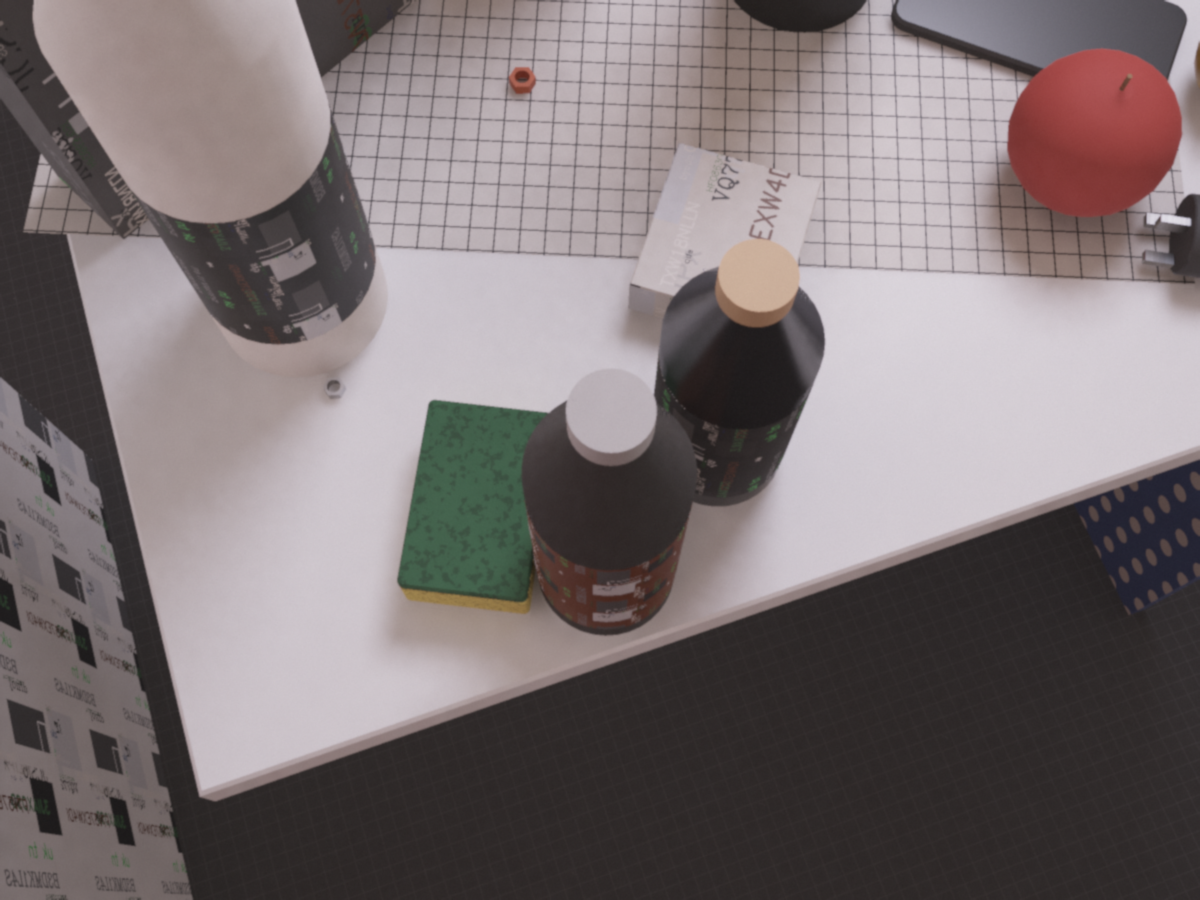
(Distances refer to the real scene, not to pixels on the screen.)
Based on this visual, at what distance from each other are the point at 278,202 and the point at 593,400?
170 millimetres

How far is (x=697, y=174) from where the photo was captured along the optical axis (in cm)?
66.1

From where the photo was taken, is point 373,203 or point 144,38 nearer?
point 144,38

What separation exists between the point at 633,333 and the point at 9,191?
46.83 inches

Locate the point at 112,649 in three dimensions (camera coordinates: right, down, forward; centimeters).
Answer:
(-49.0, 20.1, 129.5)

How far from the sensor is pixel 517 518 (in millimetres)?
596

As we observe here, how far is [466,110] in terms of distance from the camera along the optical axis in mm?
706

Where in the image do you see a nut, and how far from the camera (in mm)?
(522, 74), 711 mm

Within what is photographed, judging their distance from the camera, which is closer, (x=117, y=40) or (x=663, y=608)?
(x=117, y=40)

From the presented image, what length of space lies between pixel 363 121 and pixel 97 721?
72.1cm

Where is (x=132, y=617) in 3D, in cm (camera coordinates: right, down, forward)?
(-50.3, 18.0, 138.6)

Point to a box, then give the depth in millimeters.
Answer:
(715, 220), 652 millimeters

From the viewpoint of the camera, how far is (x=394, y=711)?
1.956ft

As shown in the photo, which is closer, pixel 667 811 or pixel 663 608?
pixel 663 608

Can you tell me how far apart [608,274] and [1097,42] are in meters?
0.30

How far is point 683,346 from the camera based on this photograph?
20.10 inches

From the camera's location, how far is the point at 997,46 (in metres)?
0.71

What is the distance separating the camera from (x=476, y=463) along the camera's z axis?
605 mm

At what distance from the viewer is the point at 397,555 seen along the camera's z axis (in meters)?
0.62
